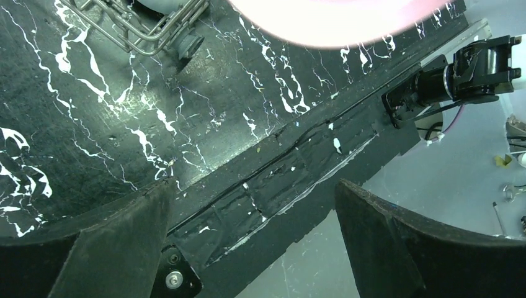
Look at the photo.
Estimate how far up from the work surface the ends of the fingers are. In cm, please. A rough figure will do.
I'd estimate 20cm.
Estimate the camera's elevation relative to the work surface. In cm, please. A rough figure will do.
It's 34cm up.
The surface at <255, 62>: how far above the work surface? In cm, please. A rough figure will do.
It's 0cm up.
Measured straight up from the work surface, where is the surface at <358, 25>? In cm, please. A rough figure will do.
It's 19cm up.
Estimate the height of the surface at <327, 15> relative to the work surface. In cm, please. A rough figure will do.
Its height is 19cm.
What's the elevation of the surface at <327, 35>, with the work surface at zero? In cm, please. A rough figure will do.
It's 18cm up.
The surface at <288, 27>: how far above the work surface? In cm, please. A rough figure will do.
Its height is 17cm.
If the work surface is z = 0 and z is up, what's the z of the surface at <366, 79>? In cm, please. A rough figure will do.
Its height is 0cm.
